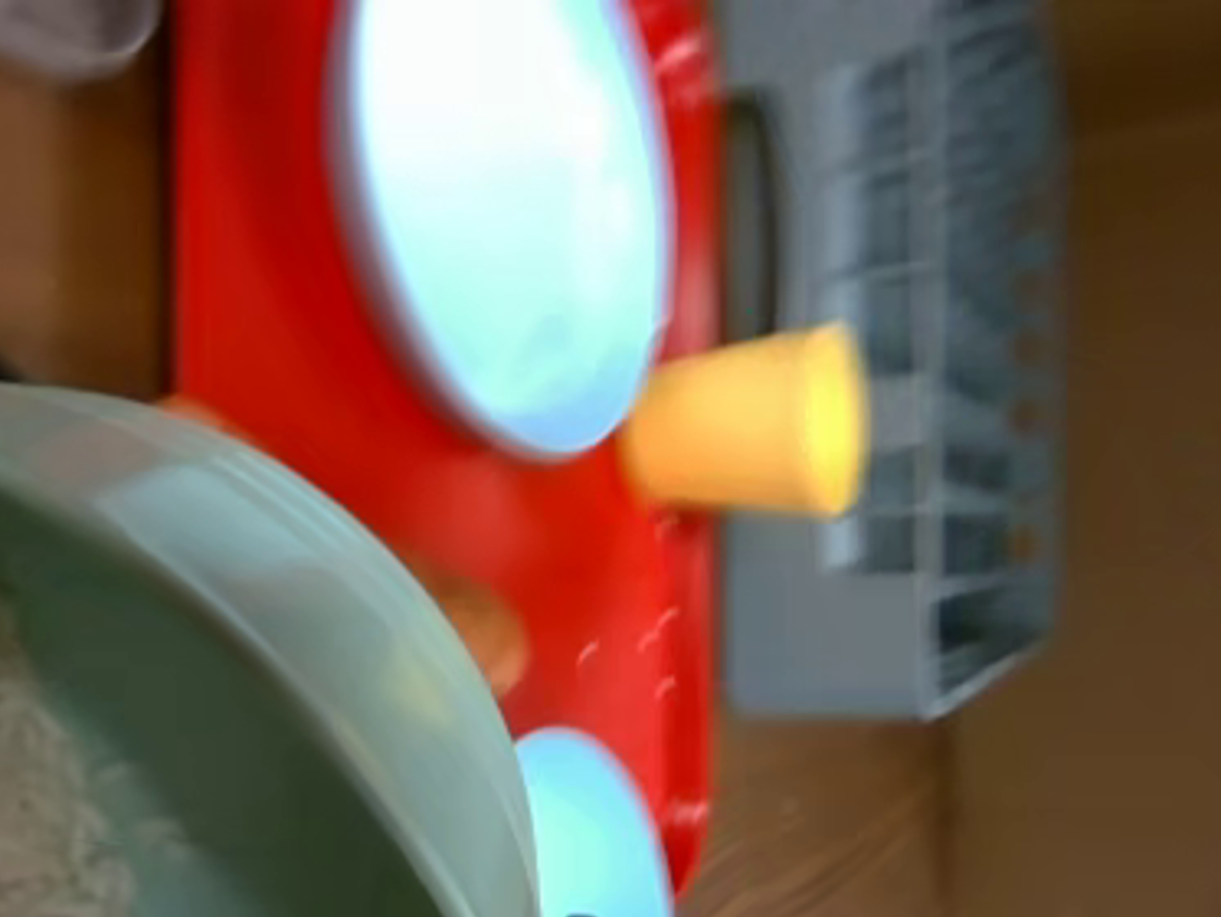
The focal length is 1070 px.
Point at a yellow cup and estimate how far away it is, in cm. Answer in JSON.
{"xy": [744, 437], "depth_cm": 40.3}
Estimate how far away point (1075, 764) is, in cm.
96.4
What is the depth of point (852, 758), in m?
0.746
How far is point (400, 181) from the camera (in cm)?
31.5
